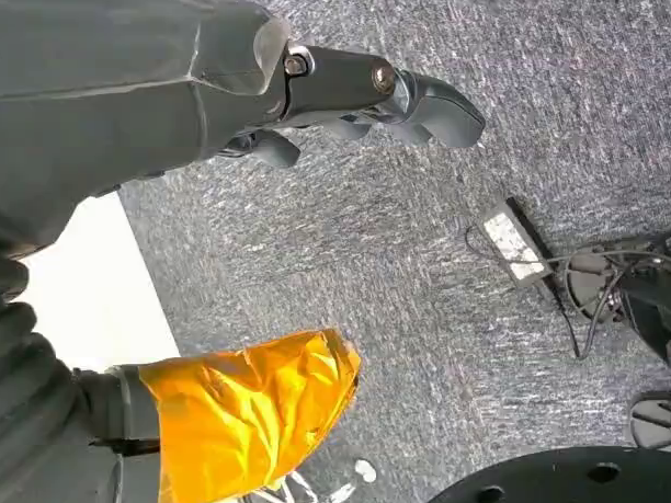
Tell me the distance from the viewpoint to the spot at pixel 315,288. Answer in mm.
916

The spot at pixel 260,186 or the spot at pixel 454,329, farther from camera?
spot at pixel 260,186

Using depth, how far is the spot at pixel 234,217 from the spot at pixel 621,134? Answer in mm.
744

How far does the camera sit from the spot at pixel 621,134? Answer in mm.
524

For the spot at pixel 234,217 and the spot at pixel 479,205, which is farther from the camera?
spot at pixel 234,217

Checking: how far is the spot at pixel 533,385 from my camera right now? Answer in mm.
679

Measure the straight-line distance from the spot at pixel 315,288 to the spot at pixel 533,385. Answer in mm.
427

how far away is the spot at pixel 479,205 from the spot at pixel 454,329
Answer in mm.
207

